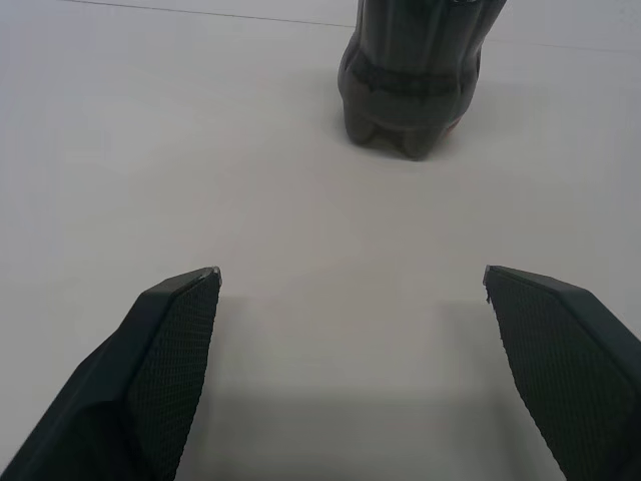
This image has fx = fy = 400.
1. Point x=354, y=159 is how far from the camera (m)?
0.172 m.
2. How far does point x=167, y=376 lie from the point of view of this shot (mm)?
69 mm.
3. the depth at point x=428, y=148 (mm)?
171 mm.
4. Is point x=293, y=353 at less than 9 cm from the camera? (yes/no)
No.
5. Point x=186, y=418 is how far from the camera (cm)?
7.6 cm.
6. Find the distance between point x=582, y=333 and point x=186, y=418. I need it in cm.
7.4 cm.
